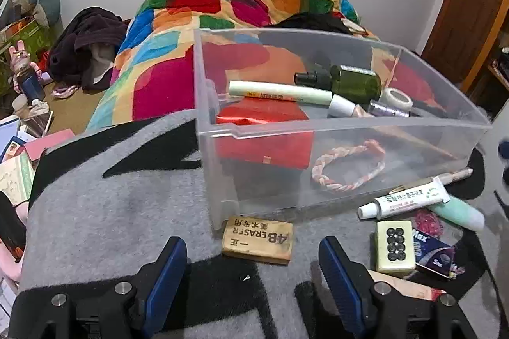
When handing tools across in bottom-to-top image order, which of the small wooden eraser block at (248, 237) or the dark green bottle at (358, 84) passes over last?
the dark green bottle
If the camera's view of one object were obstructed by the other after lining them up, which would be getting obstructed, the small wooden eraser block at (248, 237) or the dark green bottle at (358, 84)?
the dark green bottle
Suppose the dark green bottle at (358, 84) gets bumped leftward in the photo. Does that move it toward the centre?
yes
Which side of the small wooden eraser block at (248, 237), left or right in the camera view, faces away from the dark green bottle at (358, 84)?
left
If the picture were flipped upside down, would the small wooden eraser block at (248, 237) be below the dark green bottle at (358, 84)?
no
